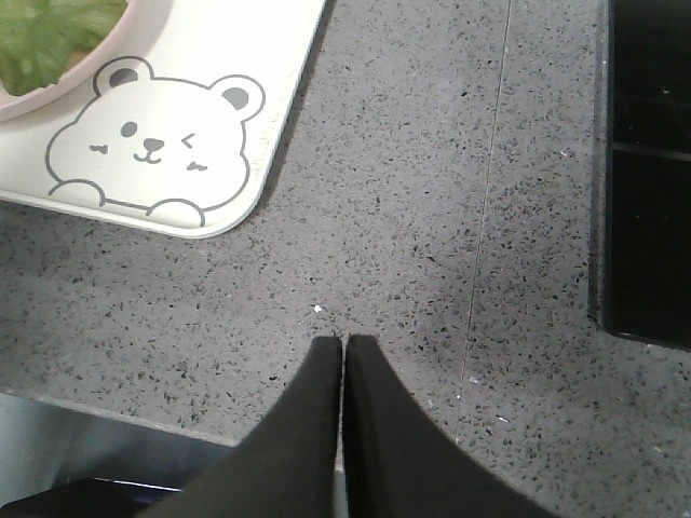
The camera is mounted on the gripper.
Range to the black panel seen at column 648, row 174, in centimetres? 27.3 centimetres
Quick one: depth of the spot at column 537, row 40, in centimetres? 32.6 centimetres
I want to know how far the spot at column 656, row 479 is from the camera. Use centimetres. 21.7 centimetres
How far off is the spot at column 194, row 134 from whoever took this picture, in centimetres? 29.8 centimetres
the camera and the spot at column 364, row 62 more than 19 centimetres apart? yes
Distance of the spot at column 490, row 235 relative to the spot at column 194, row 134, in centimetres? 17.0 centimetres
